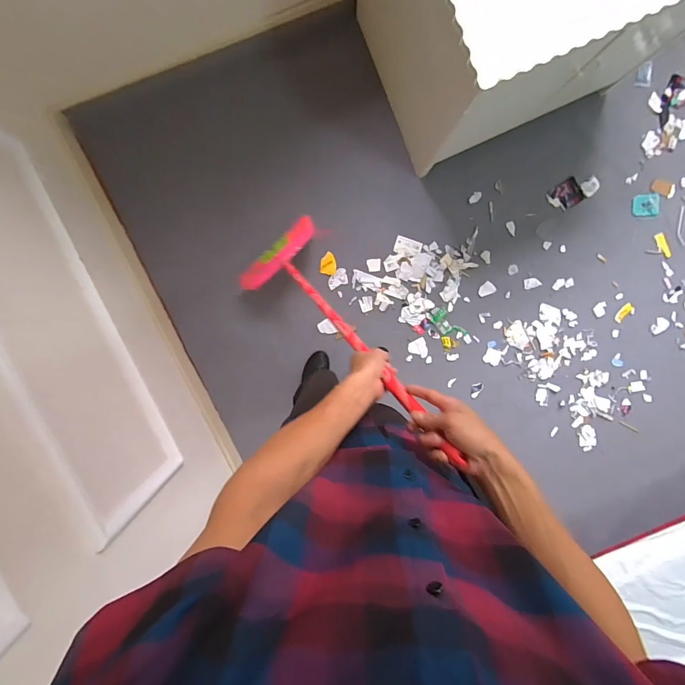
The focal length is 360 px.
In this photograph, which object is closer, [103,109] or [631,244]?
[103,109]

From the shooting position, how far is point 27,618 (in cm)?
57.4

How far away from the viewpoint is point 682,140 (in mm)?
1350

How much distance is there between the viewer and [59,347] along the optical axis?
2.958 ft

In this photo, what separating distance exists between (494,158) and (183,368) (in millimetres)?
1373

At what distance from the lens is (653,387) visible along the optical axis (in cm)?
143.6

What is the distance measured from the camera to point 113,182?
129.3 cm

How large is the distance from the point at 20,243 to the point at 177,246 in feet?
1.693

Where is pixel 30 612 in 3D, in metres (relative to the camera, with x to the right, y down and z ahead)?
(-0.490, 0.427, 0.589)

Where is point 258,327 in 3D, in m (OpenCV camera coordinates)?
(-0.292, -0.052, 1.309)

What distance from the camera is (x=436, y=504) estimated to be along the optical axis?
36.9cm

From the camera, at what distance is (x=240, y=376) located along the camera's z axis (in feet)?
4.383

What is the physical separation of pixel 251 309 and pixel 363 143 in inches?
28.48

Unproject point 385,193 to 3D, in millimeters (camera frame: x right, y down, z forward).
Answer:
(163, -541, 1339)

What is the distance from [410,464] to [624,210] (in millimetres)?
1548

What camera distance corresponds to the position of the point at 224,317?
1340 millimetres

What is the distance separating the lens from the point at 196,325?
138.5cm

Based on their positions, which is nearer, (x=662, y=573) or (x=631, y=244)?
(x=662, y=573)

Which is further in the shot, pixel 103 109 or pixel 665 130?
pixel 665 130

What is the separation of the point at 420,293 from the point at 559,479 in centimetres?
102.9

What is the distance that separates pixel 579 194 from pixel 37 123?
1.733 m
